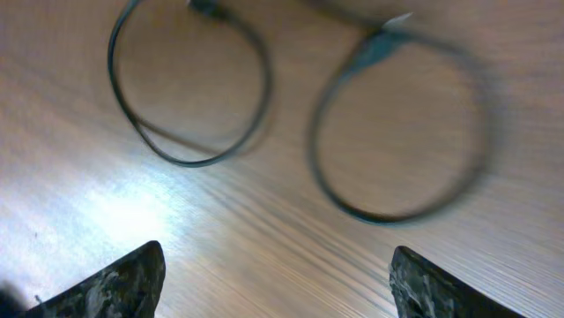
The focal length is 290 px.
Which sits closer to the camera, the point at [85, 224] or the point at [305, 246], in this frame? The point at [305, 246].
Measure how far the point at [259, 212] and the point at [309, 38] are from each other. About 6.3 in.
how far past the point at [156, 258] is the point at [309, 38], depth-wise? About 6.0 in.
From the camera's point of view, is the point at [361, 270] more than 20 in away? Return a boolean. False
